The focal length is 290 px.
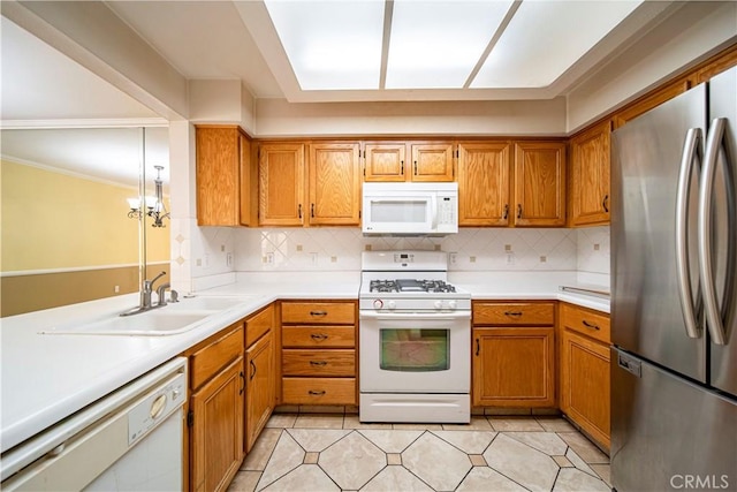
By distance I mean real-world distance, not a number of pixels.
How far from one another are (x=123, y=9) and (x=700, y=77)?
2.84 meters

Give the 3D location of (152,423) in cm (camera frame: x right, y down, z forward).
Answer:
(-63, 52, 85)

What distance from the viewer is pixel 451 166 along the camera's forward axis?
239 centimetres

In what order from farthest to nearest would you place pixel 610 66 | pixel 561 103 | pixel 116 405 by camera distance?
pixel 561 103 → pixel 610 66 → pixel 116 405

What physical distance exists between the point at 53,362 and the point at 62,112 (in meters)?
2.34

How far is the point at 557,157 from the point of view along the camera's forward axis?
7.87 feet

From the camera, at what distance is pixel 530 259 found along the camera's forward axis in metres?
2.66

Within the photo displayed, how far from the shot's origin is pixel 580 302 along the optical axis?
182 centimetres

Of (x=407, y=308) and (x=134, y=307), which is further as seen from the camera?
(x=407, y=308)

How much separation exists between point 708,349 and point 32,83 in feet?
11.8

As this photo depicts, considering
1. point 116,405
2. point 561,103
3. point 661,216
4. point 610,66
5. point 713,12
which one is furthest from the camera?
point 561,103

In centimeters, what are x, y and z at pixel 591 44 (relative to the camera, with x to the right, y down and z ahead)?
(117, -106, 153)

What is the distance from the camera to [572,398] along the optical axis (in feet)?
6.30

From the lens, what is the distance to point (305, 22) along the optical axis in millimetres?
1468

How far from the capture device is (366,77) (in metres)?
1.89

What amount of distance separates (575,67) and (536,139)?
0.74 meters

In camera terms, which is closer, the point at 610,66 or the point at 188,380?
the point at 188,380

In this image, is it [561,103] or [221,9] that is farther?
[561,103]

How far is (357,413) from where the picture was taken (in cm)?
214

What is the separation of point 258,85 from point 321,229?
123cm

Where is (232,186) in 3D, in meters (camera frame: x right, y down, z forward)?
(-1.02, -0.45, 2.17)

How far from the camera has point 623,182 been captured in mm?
1247

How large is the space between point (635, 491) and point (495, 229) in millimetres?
1865
